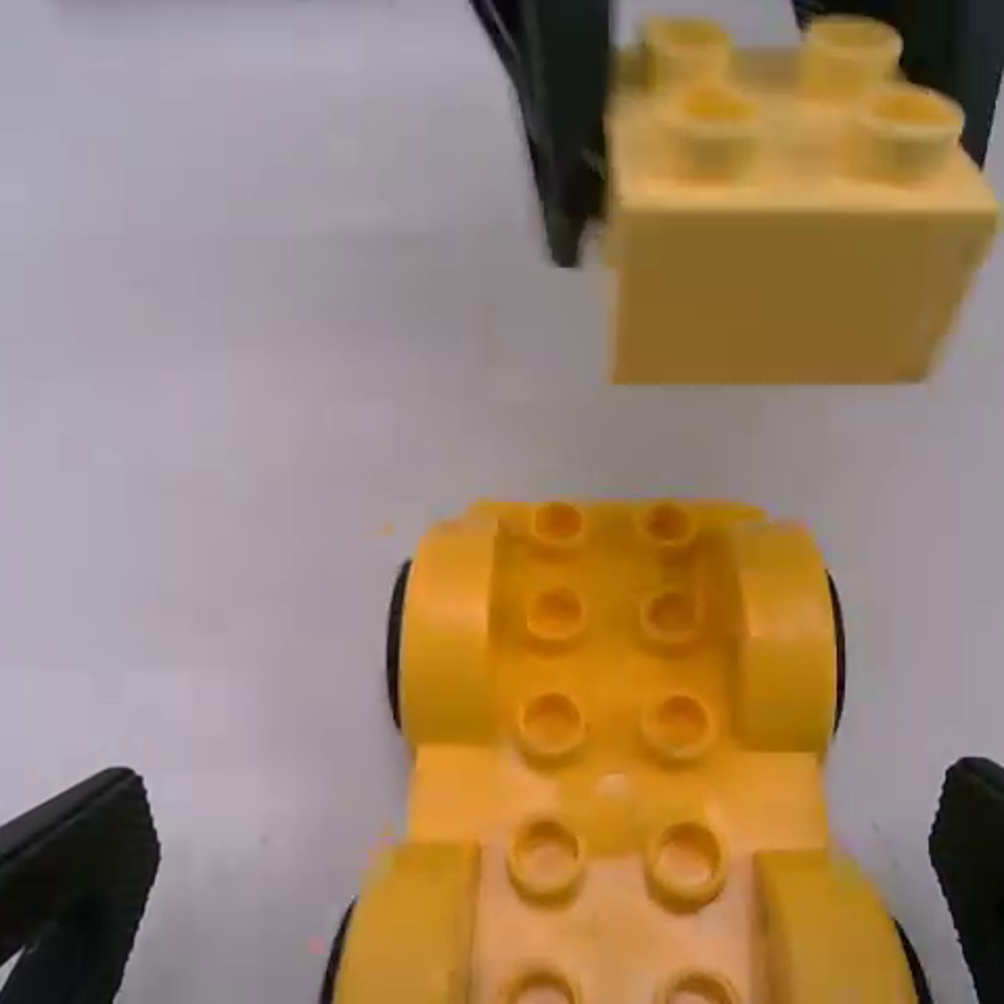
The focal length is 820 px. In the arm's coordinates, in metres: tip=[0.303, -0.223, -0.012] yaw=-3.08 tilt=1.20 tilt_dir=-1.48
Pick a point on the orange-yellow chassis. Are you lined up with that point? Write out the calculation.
Orange-yellow chassis: at (615, 722)
Where the gripper would land if lowered straight down: (552, 819)
Offset right in the picture ≈ 0.009 m
Offset up in the picture ≈ 0.013 m
Picture right, in the arm's axes = (cos(yaw), sin(yaw)) = (cos(-3.08), sin(-3.08)) = (-0.998, -0.062)
Picture up, in the arm's axes = (-sin(yaw), cos(yaw)) = (0.062, -0.998)
Move = offset right × picture right + offset up × picture up = 0.009 × (-0.998, -0.062) + 0.013 × (0.062, -0.998) = (-0.008, -0.014) m
Target = tip + move = (0.303, -0.223) + (-0.008, -0.014) = (0.295, -0.237) m
Length of the move = √((-0.008)² + (-0.014)²) = 0.016 m
Lined up (within 0.02 m)? 0.016 < 0.02, so yes
